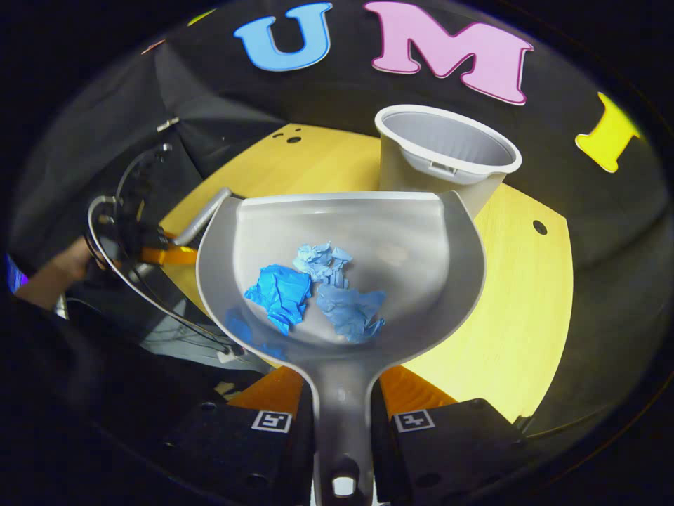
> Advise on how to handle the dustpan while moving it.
Keep it level and move it slowly so that nothing on it slides off, then tip it only once it is over the bin.
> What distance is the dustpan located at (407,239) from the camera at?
0.176 meters
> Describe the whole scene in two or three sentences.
A gripper holds a grey dustpan carrying crumpled pieces of blue paper or tissue above a light wooden table. A pale grey bin stands on the table behind it, and another device with a curved metal bar is off to the left. Large colourful letters are fixed to the dark backdrop behind the table.
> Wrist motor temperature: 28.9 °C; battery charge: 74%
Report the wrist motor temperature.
The wrist motor temperature is 28.9 °C.
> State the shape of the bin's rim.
The bin's rim is a rounded oval.
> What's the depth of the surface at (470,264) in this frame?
0.141 meters
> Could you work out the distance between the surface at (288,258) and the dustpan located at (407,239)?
0.098 meters
